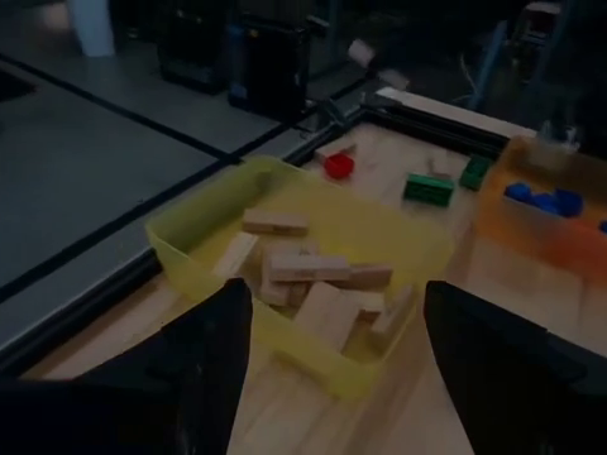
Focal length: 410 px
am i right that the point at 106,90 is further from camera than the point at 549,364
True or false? True.
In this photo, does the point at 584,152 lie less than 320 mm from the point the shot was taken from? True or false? False.
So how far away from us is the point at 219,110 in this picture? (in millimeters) About 2736 mm.
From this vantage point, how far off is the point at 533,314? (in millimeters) About 423 mm.
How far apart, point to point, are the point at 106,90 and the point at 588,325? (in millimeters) About 3149 mm.
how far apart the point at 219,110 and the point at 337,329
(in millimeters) About 2595 mm.
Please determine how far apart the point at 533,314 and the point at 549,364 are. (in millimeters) About 418 mm.
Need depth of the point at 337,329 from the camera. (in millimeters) About 363 mm.
